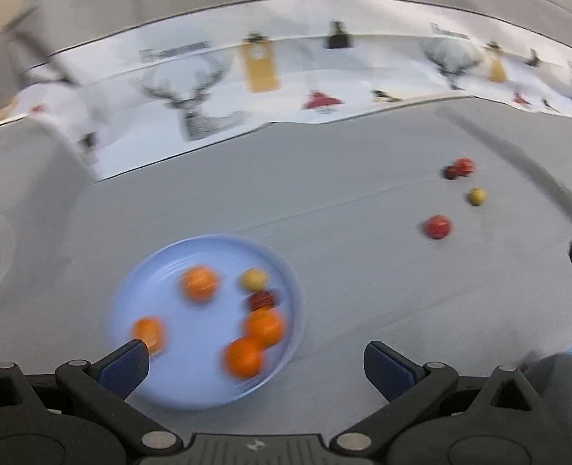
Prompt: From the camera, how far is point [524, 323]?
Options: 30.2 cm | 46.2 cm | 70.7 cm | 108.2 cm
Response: 30.2 cm

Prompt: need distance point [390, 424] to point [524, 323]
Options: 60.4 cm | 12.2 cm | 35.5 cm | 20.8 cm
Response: 35.5 cm

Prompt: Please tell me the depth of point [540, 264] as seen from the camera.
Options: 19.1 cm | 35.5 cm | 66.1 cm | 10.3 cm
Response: 35.5 cm

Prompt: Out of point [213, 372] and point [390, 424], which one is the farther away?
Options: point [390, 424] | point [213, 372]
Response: point [213, 372]

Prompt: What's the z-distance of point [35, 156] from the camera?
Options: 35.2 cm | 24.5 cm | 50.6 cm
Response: 35.2 cm

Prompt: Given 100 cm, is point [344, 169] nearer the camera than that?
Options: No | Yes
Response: Yes

